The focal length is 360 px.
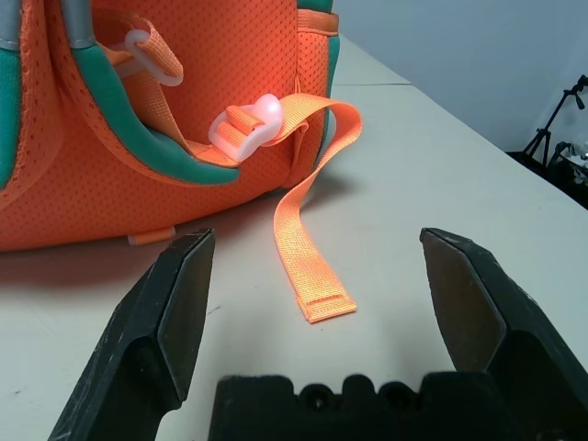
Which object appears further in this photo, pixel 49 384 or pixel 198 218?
pixel 198 218

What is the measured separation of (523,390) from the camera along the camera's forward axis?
7.5cm

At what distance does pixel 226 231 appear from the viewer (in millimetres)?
222

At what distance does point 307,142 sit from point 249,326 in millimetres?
107

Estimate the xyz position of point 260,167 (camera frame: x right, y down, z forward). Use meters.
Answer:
(-0.015, -0.030, 0.208)

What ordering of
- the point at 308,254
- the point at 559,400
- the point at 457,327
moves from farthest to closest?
the point at 308,254
the point at 457,327
the point at 559,400

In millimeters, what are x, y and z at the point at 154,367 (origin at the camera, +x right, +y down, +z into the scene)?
(-29, 32, 78)

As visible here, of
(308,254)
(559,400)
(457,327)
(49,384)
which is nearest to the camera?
(559,400)

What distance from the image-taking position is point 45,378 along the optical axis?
143mm

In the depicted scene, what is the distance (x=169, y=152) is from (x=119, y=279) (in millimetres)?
81

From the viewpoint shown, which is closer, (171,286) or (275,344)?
(171,286)

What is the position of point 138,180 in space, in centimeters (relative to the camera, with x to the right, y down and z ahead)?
(-6.9, -1.8, 16.9)

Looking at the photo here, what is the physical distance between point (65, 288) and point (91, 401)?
0.138 metres

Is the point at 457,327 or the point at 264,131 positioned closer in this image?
the point at 457,327

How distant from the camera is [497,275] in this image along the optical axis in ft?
0.292

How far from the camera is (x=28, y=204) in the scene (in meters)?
0.153

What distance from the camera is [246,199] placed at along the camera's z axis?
0.227m

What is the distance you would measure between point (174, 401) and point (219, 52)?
142 mm

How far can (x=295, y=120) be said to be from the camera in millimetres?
180

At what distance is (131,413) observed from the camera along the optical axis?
0.237 ft

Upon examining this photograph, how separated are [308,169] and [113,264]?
12.5cm

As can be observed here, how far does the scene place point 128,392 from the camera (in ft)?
0.234

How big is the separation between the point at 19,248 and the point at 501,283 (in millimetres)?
208
